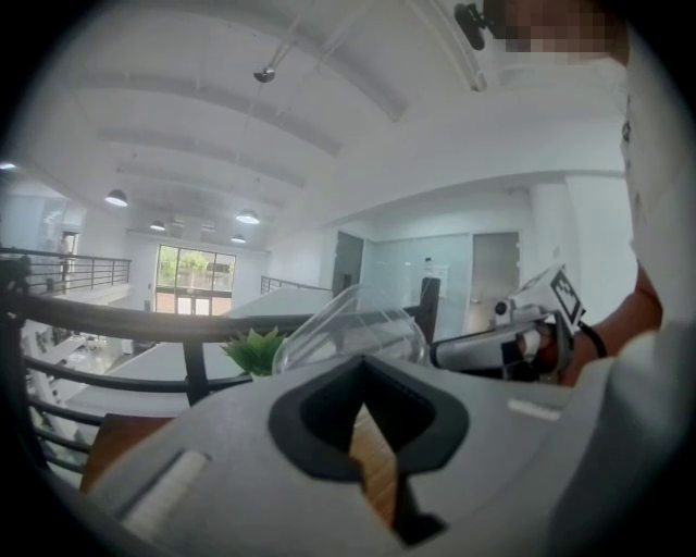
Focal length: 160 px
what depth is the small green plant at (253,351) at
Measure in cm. 33 cm
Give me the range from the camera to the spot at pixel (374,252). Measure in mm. 4726 mm
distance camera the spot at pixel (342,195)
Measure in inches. 107 in
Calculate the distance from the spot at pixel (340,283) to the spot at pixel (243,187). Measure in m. 4.39 m
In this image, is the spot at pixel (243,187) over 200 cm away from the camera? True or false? true
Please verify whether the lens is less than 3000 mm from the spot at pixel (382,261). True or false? false
